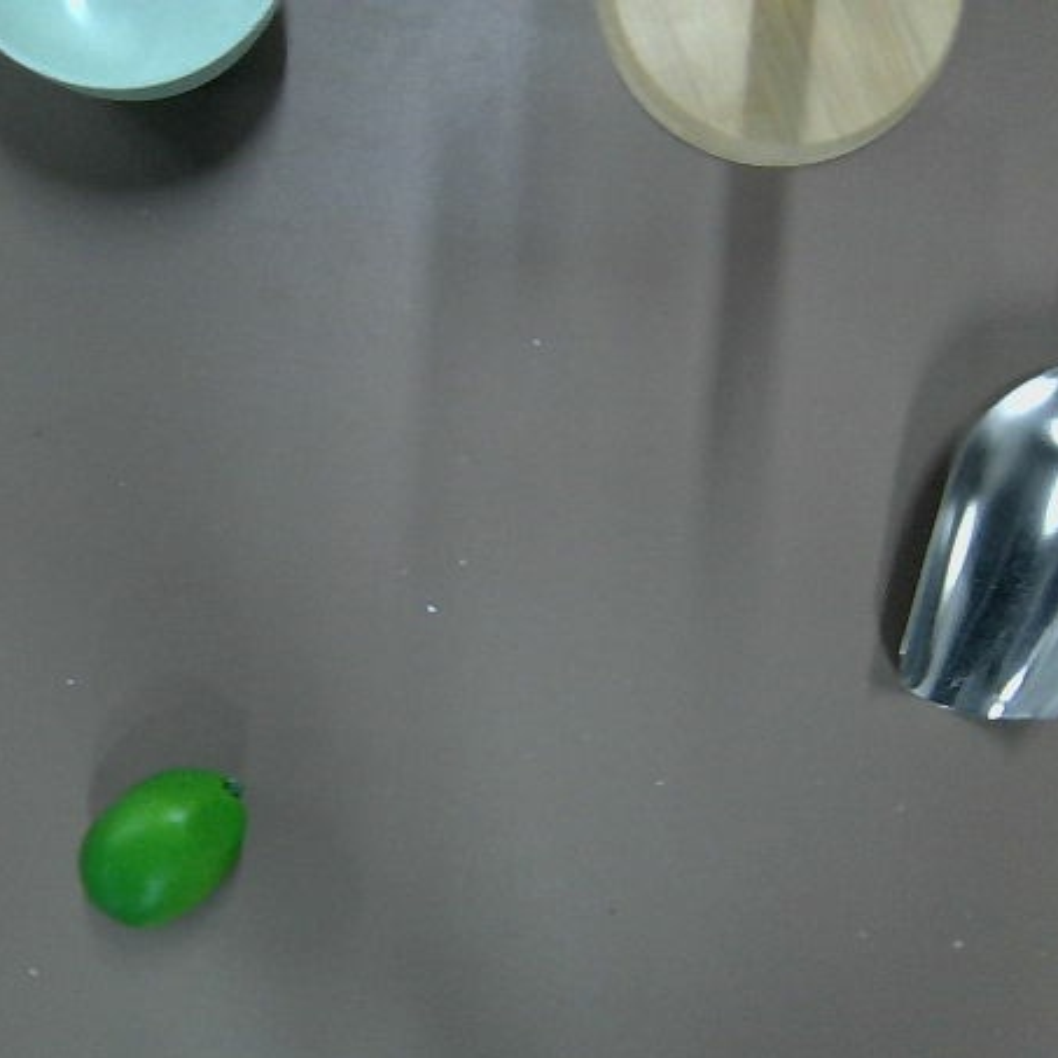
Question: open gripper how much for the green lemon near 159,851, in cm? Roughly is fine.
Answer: around 7 centimeters

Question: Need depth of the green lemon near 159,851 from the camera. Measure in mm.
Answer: around 409 millimeters

